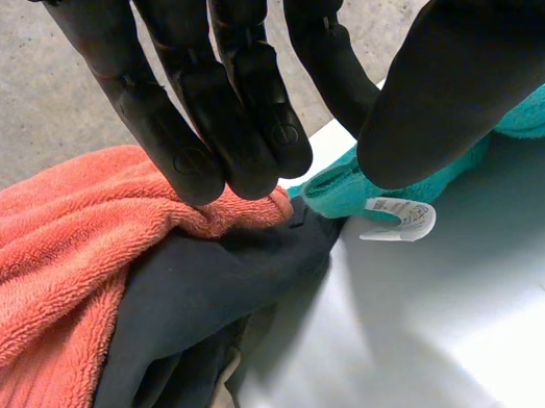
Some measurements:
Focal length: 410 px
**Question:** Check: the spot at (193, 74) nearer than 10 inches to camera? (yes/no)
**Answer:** yes

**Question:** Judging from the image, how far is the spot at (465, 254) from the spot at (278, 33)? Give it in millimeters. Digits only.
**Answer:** 521

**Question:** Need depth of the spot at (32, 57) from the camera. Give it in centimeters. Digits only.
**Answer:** 56.6

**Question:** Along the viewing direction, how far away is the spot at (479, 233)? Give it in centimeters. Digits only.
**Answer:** 23.5

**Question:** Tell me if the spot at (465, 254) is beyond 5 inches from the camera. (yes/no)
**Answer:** yes

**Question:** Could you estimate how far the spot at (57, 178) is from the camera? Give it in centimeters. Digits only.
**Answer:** 35.8

